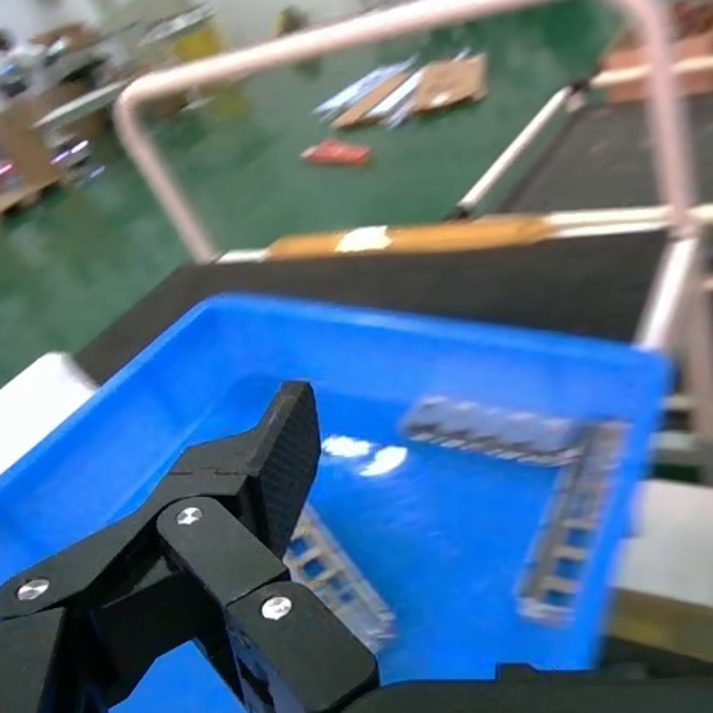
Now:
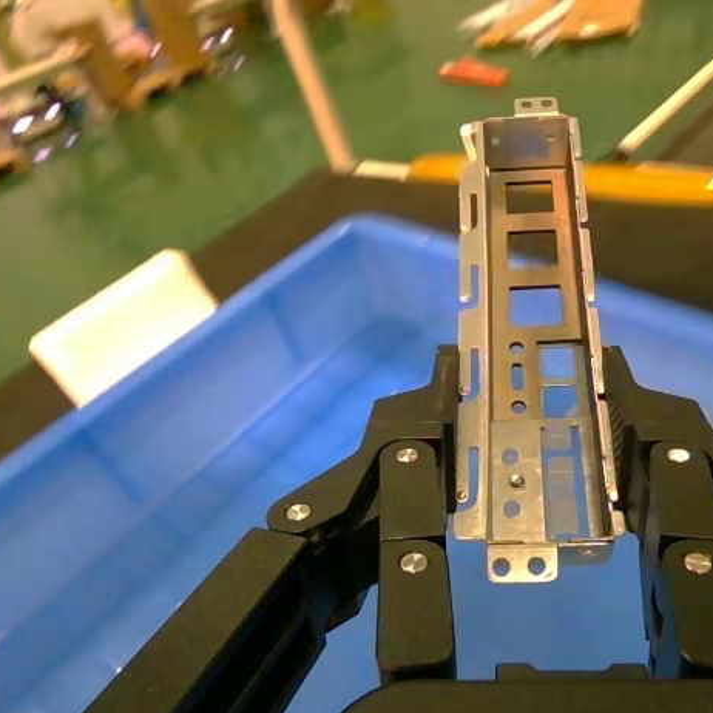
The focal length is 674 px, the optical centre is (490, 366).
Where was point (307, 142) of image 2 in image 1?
[175, 240]
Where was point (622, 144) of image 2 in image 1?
[462, 202]
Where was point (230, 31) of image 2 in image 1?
[85, 141]
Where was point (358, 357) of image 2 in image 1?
[230, 413]
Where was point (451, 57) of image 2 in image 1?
[314, 141]
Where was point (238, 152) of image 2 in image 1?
[108, 259]
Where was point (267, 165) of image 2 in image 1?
[141, 268]
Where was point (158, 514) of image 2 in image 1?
hidden
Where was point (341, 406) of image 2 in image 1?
hidden
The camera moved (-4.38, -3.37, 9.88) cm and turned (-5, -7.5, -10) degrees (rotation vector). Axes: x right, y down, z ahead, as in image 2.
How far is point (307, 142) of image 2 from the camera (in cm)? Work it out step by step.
In image 1: (175, 240)
Lens distortion: small
With the camera's turn undone = (175, 240) rotated by (5, 7.5, 10) degrees = (301, 141)
Parallax in x = 301 − 307 = -6 px, too small to triangulate
Depth ≈ 423.4 cm
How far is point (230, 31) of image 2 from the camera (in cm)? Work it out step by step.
In image 1: (85, 141)
Lens distortion: small
With the camera's turn undone = (85, 141) rotated by (5, 7.5, 10) degrees = (232, 32)
Parallax in x = 232 − 230 = 2 px, too small to triangulate
Depth ≈ 581.4 cm
